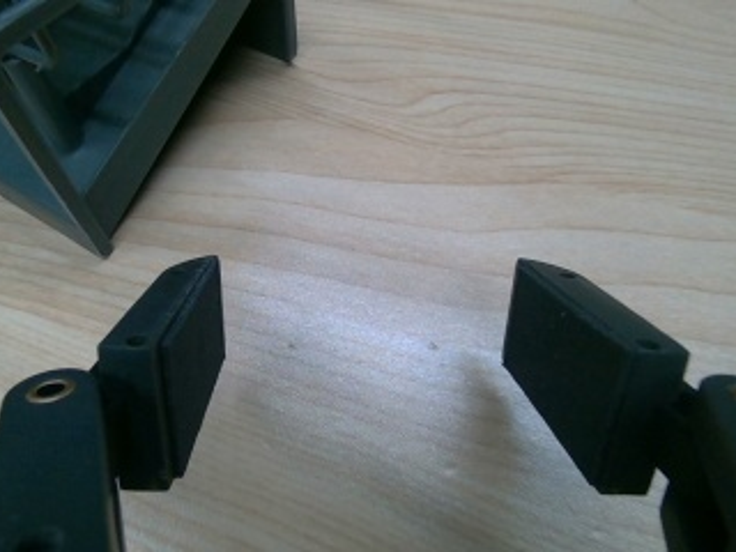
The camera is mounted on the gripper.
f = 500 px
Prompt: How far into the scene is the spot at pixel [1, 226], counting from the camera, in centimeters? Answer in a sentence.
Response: The spot at pixel [1, 226] has a depth from the camera of 13.1 cm.

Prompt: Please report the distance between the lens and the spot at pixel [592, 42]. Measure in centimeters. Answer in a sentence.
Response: The range from the camera to the spot at pixel [592, 42] is 17.9 cm.

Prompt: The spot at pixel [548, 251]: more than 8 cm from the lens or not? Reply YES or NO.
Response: YES.

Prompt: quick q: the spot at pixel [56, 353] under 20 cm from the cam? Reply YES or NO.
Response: YES.

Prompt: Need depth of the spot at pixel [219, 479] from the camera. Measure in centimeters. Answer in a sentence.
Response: Seen from the camera, the spot at pixel [219, 479] lies at a depth of 10.2 cm.

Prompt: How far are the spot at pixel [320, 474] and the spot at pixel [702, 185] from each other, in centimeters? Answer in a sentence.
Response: The actual distance between the spot at pixel [320, 474] and the spot at pixel [702, 185] is close to 13.0 cm.

